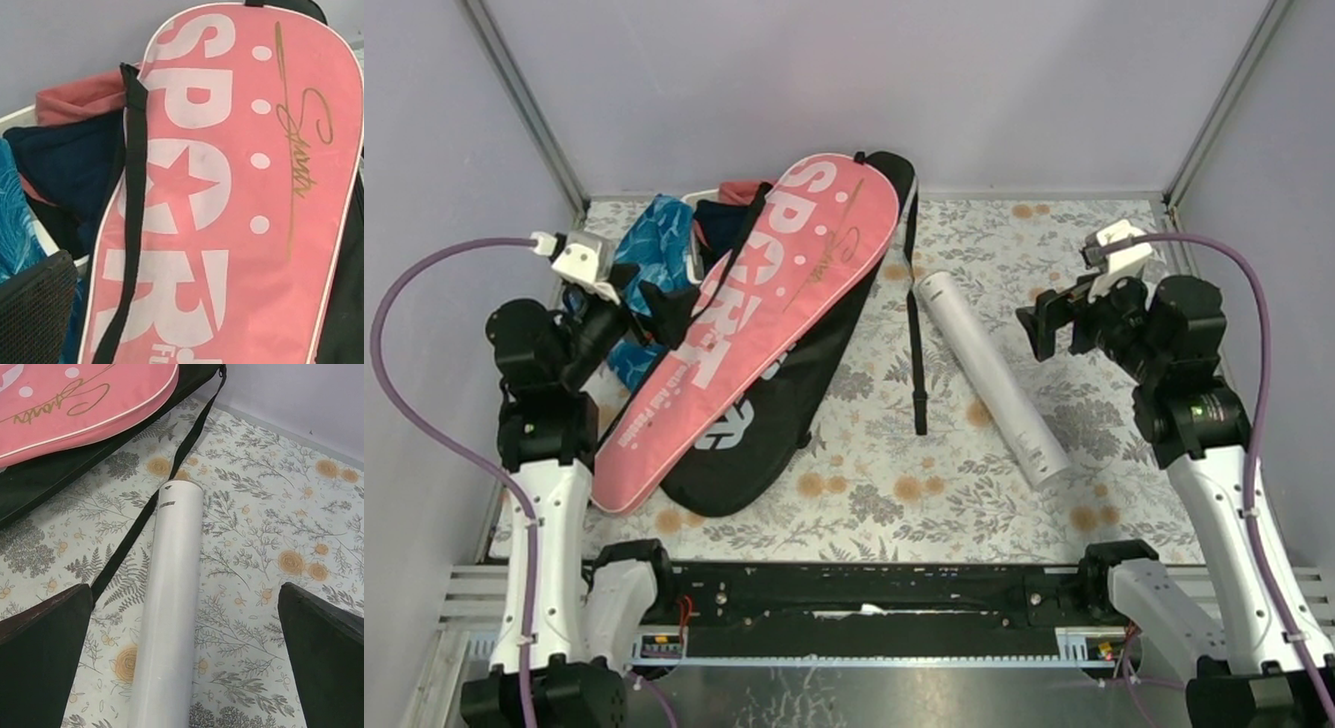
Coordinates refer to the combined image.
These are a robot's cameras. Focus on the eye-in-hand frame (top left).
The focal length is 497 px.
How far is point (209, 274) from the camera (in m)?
0.393
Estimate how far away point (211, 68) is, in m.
0.491
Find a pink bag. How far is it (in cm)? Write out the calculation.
Position in the image: (234, 218)
Endpoints: (104, 221), (334, 259)
Size in the image = √((334 - 104)² + (259 - 221)²) = 233 px
Actual size ≈ 19.4 cm
Depth = focal length · actual size / size in the image = 497 · 19.4 / 233 = 41.4 cm
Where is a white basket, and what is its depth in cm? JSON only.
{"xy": [9, 123], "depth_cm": 52.5}
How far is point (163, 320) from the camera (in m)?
0.379
